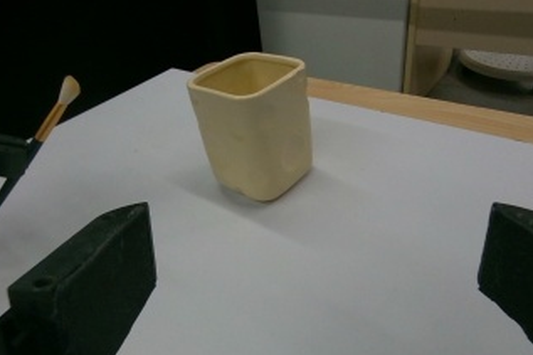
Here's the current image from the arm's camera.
1. From the camera's view, which way should the cup at (x=269, y=95) not be slid if it is meant to get closer to the makeup brush at (x=69, y=91) sideways: right or left?
Right.
2. Which side of the makeup brush at (x=69, y=91) would you tap to send it toward the middle of the picture, right or left?
Left.
